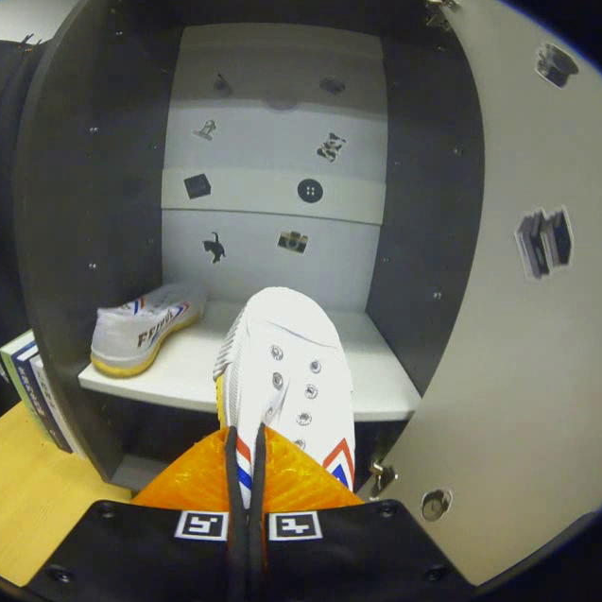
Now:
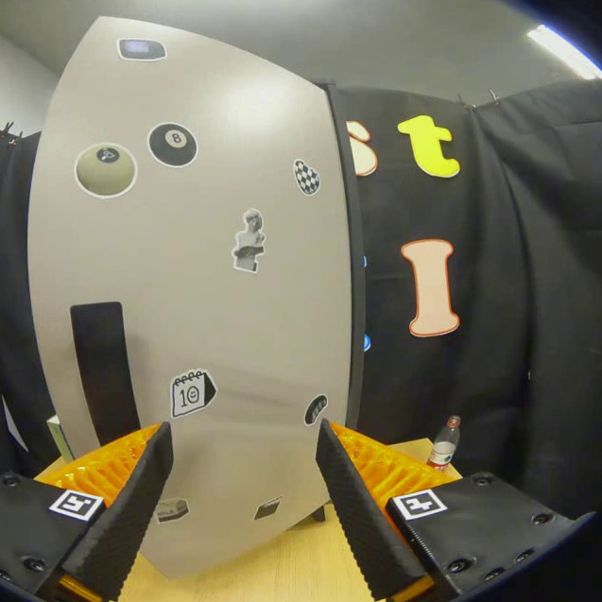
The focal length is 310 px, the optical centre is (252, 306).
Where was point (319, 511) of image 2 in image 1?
hidden
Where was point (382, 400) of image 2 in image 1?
hidden
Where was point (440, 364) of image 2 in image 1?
hidden
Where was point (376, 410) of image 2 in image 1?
hidden
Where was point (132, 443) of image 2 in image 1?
moved
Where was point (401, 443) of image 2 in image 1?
hidden
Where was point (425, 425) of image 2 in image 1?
hidden
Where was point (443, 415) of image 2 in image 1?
hidden
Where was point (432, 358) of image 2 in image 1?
hidden
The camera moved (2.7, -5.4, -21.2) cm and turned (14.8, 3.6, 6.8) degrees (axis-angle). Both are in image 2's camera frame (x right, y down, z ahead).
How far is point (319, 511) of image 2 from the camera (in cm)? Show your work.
Match in image 1: hidden, so can't triangulate
Depth ≈ 51.0 cm
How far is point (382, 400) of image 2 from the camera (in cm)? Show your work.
Match in image 1: hidden, so can't triangulate
Depth ≈ 83.6 cm
